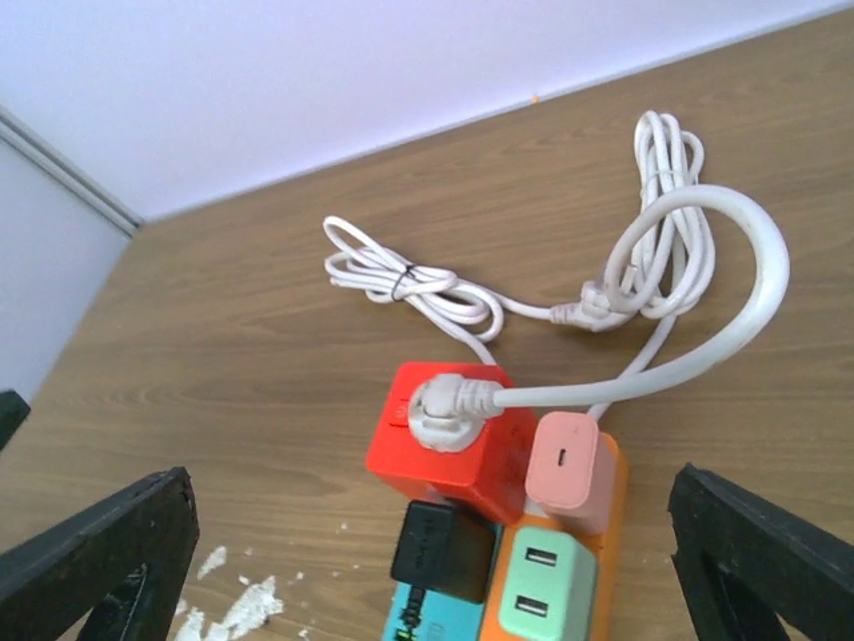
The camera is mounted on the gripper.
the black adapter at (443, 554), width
1.4 inches.
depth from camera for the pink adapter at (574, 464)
8.6 inches.
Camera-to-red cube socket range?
8.7 inches.
